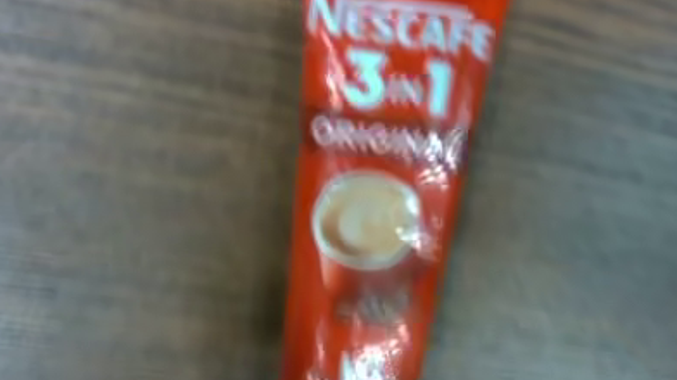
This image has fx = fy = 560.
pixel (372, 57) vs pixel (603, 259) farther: pixel (603, 259)
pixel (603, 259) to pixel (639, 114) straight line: 3.1 centimetres
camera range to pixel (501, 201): 11.0 centimetres
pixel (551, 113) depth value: 10.6 centimetres
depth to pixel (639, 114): 10.7 centimetres
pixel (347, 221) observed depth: 9.6 centimetres
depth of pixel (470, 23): 9.1 centimetres
